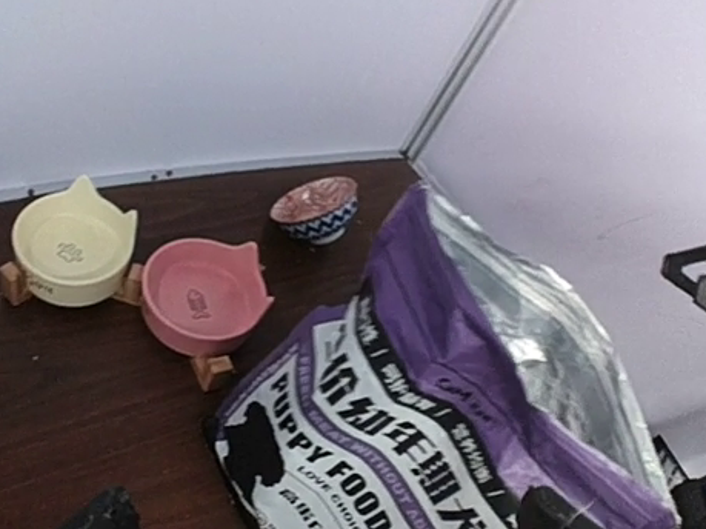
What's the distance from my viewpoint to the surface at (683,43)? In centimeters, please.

60.3 cm.

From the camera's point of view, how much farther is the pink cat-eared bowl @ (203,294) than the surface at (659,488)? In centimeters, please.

31.1 cm.

